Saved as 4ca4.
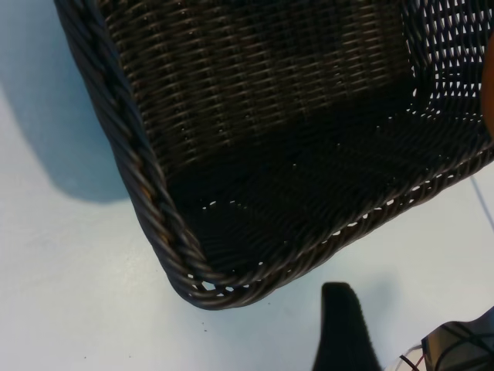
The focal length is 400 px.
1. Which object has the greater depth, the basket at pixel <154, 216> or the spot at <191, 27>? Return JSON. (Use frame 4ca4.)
{"estimate": "spot at <191, 27>"}
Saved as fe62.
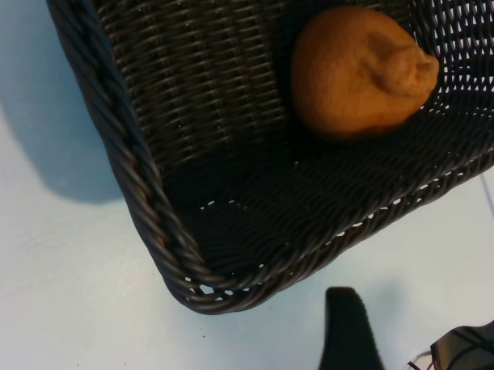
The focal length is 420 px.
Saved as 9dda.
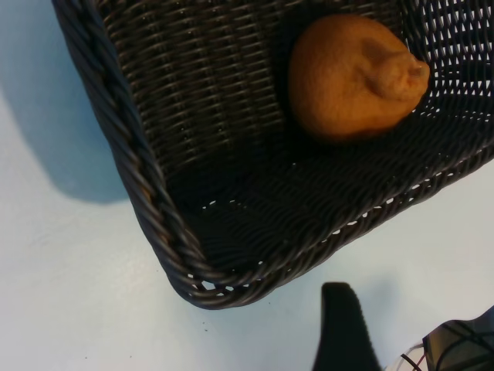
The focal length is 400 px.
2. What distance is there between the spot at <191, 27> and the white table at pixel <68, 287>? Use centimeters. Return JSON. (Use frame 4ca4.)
{"estimate_cm": 11.9}
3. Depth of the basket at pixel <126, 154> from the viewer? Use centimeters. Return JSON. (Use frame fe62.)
{"estimate_cm": 12.6}
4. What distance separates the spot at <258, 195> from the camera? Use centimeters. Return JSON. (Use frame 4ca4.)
{"estimate_cm": 18.5}
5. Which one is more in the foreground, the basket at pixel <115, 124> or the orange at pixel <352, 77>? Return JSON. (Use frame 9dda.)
{"estimate": "basket"}
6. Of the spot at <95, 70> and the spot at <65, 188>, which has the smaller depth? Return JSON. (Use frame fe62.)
{"estimate": "spot at <95, 70>"}
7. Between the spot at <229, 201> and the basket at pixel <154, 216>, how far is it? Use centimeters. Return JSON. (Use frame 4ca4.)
{"estimate_cm": 5.9}
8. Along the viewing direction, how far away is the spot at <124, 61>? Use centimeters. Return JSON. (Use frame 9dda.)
{"estimate_cm": 15.7}
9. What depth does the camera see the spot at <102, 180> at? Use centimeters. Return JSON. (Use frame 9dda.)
{"estimate_cm": 16.5}
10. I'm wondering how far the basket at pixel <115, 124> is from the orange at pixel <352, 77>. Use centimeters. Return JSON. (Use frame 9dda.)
{"estimate_cm": 10.7}
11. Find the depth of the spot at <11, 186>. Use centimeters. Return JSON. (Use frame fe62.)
{"estimate_cm": 15.1}
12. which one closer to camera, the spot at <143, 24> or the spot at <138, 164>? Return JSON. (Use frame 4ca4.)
{"estimate": "spot at <138, 164>"}
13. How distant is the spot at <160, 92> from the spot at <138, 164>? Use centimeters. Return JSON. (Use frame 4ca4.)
{"estimate_cm": 5.0}
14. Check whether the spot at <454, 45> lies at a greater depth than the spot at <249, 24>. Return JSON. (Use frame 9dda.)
{"estimate": true}
